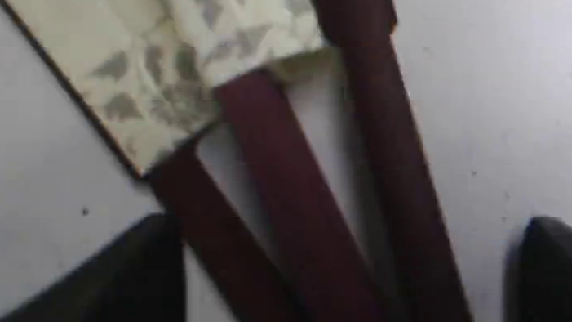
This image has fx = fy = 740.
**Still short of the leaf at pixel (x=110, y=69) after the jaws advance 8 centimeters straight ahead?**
no

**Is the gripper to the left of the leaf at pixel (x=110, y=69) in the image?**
no

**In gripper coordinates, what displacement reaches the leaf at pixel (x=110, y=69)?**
left by 4.8 centimeters / up by 2.3 centimeters / forward by 3.6 centimeters

